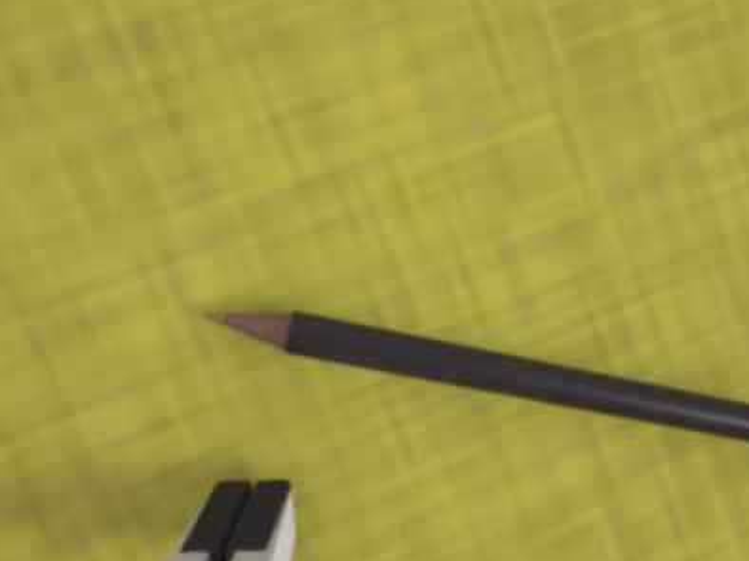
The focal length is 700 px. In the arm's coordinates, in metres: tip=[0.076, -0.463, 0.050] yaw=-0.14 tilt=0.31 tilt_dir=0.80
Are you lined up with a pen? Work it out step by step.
Pen: pixel (527, 379)
Where the gripper would land: (257, 502)
Gap right in the image ≈ 0.057 m
Gap up in the image ≈ 0.024 m
Image right, in the arm's axes = (cos(yaw), sin(yaw)) = (cos(-0.14), sin(-0.14)) = (0.990, -0.140)
Image up, in the arm's axes = (-sin(yaw), cos(yaw)) = (0.140, 0.990)
Move = gap right × image right + gap up × image up = 0.057 × (0.990, -0.140) + 0.024 × (0.140, 0.990) = (0.060, 0.016) m
Goal = tip + move = (0.076, -0.463) + (0.060, 0.016) = (0.136, -0.447) m
Length of the move = √(0.060² + 0.016²) = 0.062 m
Lined up (within 0.02 m)? 0.062 ≥ 0.02, so no
